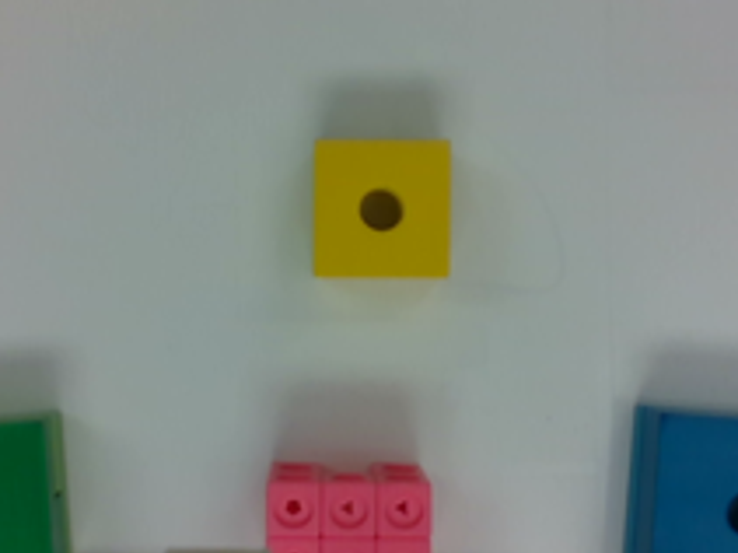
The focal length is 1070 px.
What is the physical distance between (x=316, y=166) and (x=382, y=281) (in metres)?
0.056

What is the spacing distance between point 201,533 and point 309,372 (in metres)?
0.075

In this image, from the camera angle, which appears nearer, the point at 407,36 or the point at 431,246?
the point at 431,246

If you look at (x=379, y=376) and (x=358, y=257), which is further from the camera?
(x=379, y=376)

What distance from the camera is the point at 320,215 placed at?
387 millimetres

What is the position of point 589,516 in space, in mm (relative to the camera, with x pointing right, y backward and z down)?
(85, -420, 93)

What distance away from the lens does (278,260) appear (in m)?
0.412

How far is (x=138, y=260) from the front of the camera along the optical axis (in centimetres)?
40.9

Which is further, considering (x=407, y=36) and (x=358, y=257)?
(x=407, y=36)

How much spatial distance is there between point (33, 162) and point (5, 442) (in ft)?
0.349

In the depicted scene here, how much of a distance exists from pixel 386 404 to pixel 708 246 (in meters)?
0.138

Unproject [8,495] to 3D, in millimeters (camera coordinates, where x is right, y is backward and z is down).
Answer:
(-129, -379, 78)

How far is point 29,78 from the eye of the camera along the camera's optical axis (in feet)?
1.333

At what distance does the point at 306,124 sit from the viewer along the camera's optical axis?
41.2 centimetres

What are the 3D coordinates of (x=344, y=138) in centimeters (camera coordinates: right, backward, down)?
(-0.9, -41.3, -5.3)

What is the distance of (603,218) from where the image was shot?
0.419 m

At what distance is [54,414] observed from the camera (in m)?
0.399

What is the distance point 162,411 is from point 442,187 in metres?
0.137

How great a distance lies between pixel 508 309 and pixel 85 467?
0.174 metres

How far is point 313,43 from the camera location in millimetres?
412

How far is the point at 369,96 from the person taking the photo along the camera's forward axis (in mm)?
414
